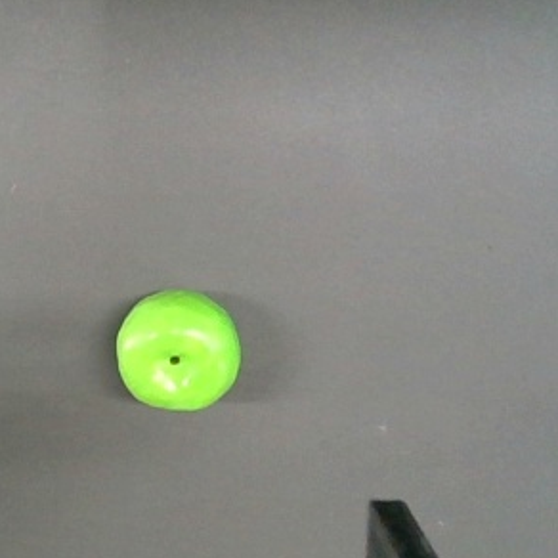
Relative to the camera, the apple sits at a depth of 45.1 centimetres.
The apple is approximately 7.9 centimetres in width.
